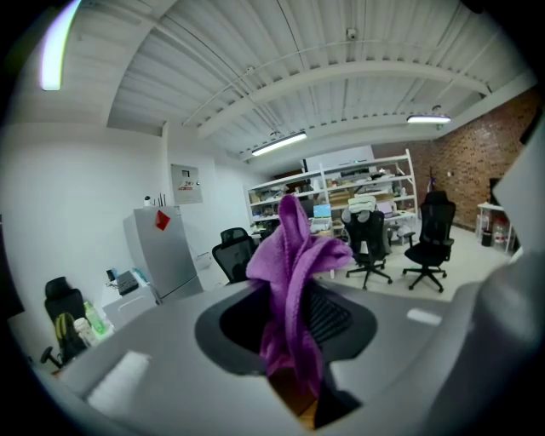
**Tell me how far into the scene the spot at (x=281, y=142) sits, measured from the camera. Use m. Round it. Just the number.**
2.0

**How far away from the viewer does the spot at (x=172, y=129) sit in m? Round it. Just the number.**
1.3

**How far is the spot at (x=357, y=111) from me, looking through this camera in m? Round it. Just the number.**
1.7

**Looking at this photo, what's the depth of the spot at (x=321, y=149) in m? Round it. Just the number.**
2.5

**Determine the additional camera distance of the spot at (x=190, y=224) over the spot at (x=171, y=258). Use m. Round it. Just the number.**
0.5

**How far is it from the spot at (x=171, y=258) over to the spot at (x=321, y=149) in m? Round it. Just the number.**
3.1

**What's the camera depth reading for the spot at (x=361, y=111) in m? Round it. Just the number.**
1.7

